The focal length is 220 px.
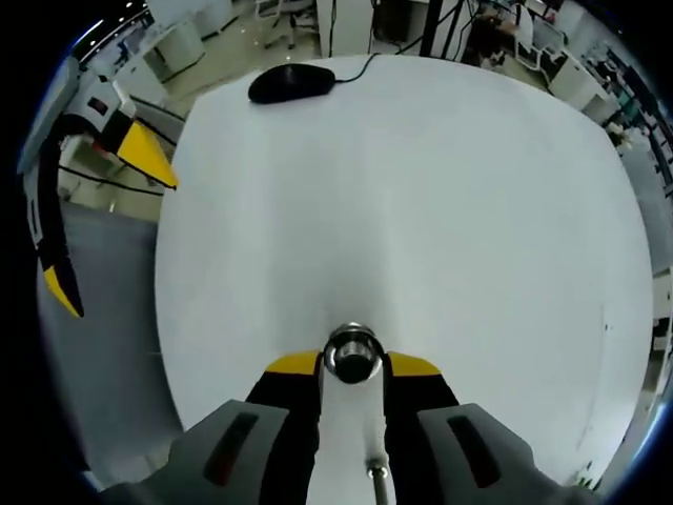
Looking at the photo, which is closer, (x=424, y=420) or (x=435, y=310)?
(x=424, y=420)

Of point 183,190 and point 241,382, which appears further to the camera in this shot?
point 183,190

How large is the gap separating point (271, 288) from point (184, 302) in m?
0.099

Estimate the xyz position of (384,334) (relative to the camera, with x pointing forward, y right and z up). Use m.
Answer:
(0.162, 0.030, -0.059)

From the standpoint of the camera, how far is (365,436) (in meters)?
0.143

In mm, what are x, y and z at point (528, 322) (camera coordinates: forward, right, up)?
(155, 178, -63)

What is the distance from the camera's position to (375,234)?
7.03 inches

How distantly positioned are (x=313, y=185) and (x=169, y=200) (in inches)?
7.15

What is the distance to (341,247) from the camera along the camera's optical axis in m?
0.177

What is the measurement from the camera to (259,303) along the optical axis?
17.1 cm

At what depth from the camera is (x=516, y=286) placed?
163 millimetres

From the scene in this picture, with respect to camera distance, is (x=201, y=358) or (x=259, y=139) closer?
(x=201, y=358)

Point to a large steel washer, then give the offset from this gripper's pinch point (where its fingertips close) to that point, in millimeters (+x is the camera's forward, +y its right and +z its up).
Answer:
[353, 356], offset (-25, 0, 14)

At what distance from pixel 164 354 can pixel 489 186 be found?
38.3 cm

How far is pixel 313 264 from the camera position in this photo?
17.6 centimetres

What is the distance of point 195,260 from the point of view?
0.182 m

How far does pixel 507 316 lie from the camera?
0.158 metres

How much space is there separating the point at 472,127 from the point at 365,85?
0.142m
